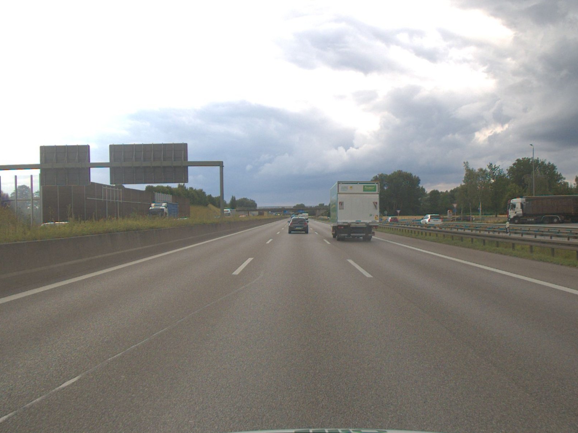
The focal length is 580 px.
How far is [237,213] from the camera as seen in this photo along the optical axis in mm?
71697

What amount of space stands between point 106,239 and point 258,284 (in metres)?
7.79

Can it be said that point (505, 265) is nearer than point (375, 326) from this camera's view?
No

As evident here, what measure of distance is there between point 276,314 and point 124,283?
5738 mm

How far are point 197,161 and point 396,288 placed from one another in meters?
55.1

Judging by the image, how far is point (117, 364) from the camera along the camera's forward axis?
599cm

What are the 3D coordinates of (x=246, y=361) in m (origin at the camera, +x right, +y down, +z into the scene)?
(-0.44, 1.44, 6.12)

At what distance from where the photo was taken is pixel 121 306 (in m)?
9.99

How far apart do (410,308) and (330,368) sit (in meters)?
4.04

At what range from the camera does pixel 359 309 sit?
379 inches

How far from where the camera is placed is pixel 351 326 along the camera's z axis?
8.04m

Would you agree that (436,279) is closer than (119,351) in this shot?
No

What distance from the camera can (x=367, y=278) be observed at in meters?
14.3

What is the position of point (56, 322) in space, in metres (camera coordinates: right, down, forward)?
(-3.33, 1.45, 8.49)

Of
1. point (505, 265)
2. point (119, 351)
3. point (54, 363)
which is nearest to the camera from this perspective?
point (54, 363)

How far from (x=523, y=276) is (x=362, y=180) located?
19570 millimetres

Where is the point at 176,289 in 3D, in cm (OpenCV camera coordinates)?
(-233, 144, 1220)

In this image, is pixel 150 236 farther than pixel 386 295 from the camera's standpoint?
Yes

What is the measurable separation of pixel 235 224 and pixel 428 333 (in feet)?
170

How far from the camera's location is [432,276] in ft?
47.7

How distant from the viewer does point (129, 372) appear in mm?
5672

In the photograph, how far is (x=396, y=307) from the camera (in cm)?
962

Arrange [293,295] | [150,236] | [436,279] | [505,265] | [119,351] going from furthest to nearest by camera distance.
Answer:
[150,236] → [505,265] → [436,279] → [293,295] → [119,351]
